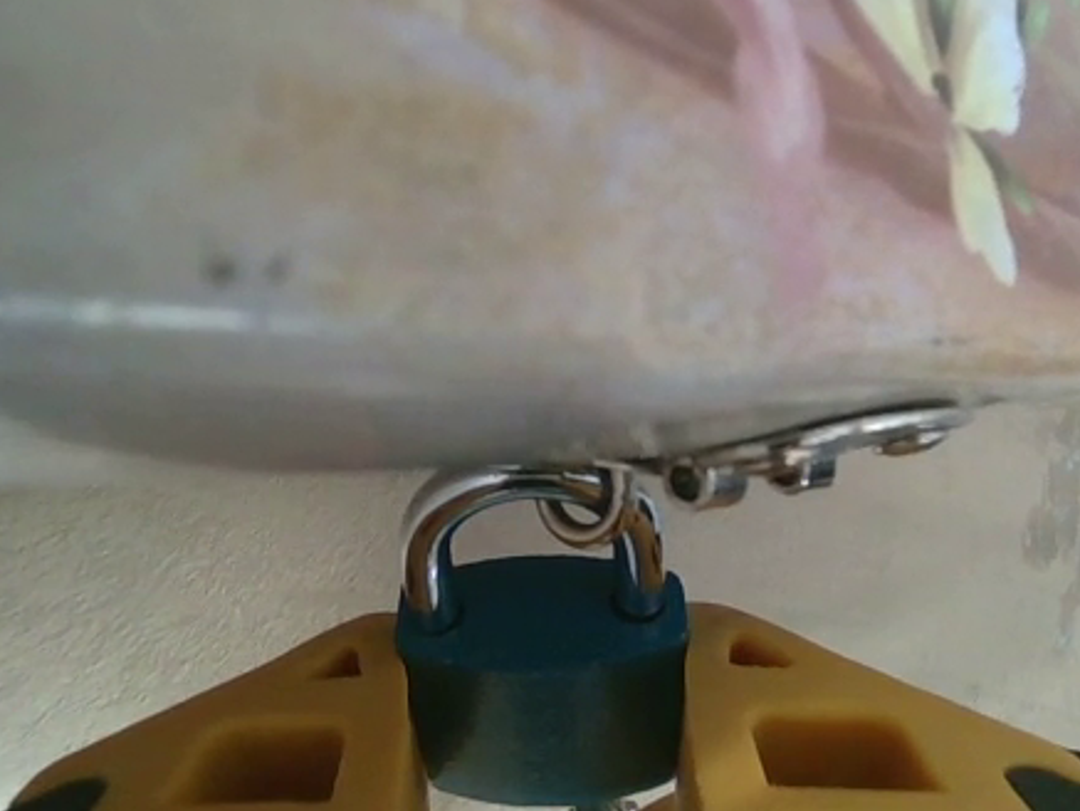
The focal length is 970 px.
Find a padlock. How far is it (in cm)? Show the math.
Pixel: (542, 661)
Edge pixels: (396, 640), (685, 633)
Apparent size = √((685 - 396)² + (640 - 633)²) = 289 px
True size ≈ 2.5 cm
Depth = focal length · true size / apparent size = 970 · 2.5 / 289 = 8.4 cm
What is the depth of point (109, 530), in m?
0.120
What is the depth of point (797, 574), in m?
0.233
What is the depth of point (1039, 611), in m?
0.348
